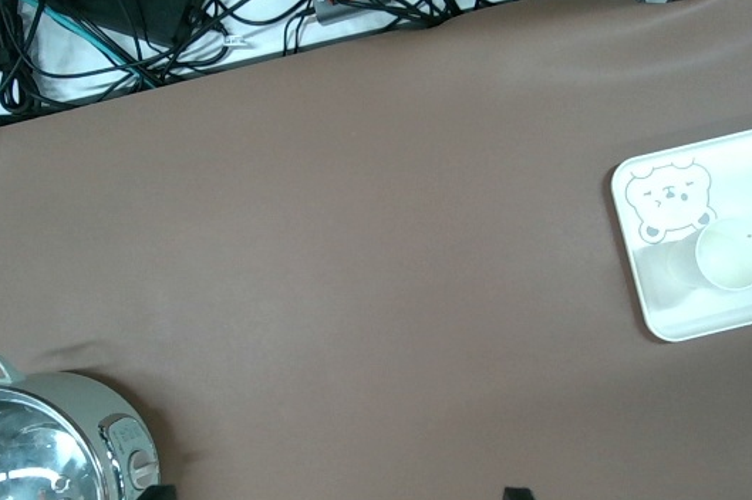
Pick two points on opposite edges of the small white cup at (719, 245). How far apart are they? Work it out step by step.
Real size ≈ 7.2 cm
Edges: (719, 220), (719, 289)
Apparent size = 289 - 220 = 69 px
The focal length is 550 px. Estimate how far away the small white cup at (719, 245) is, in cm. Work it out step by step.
Distance = focal length × real size / apparent size = 550 × 7.2 / 69 = 57.4 cm
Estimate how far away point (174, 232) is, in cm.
66.9
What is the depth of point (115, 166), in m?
0.674
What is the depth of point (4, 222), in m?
0.676
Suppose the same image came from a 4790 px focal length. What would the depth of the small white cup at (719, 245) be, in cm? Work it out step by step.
Distance = focal length × real size / apparent size = 4790 × 7.2 / 69 = 499.8 cm
